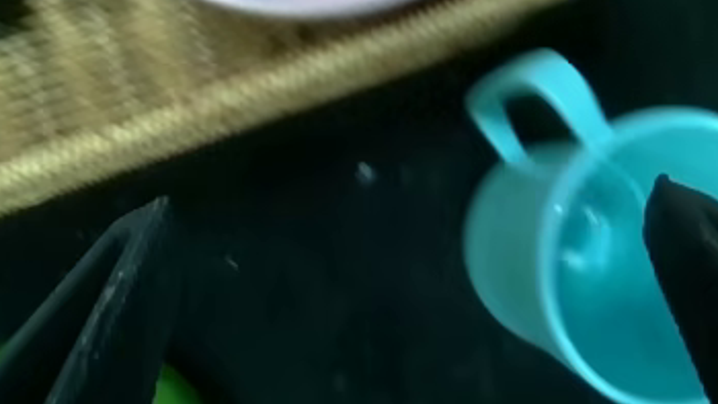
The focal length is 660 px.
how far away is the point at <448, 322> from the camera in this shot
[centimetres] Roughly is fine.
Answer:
26 cm
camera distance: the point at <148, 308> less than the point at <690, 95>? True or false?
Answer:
true
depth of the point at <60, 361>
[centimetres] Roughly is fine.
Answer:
9 cm
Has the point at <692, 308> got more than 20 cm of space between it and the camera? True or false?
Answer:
false
